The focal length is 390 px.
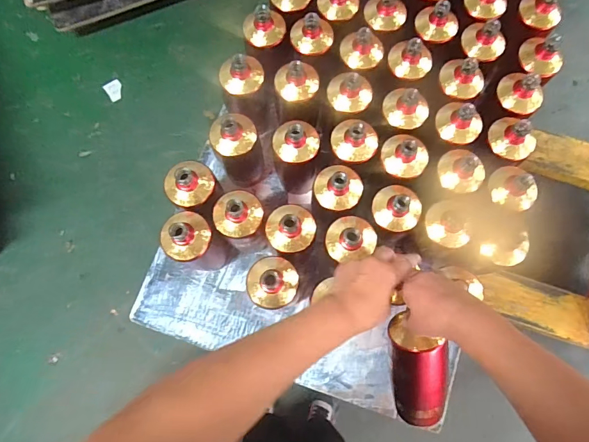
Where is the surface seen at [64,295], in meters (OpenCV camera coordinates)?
(-0.768, 0.250, 1.334)

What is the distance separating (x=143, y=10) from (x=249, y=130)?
4.256 feet

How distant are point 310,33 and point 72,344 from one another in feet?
4.066

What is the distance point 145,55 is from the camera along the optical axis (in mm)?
1562

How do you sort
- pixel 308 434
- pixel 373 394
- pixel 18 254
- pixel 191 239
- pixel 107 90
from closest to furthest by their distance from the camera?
pixel 191 239, pixel 373 394, pixel 308 434, pixel 18 254, pixel 107 90

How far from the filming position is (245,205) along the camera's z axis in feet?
1.936

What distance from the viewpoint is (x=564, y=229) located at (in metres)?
1.341

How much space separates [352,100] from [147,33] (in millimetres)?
1281

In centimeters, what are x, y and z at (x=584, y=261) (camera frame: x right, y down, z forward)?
(98.3, 13.6, 128.9)

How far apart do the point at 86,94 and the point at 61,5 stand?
0.315m

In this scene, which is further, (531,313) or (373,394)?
(531,313)

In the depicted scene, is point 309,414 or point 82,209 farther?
point 82,209

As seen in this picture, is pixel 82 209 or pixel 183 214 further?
pixel 82 209

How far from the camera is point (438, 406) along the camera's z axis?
55.2 cm

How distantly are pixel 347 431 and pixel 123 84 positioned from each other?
1468 mm

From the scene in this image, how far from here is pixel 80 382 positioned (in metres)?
1.276

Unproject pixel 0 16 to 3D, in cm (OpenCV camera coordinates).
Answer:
(-120.1, -83.4, 163.6)

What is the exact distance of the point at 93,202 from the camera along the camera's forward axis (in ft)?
4.537

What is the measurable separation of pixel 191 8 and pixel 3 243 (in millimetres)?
1126

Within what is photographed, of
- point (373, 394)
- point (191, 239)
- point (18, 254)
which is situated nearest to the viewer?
point (191, 239)

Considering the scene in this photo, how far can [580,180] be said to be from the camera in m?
1.305

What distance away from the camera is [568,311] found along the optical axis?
1161 mm

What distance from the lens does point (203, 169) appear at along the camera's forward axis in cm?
62.2
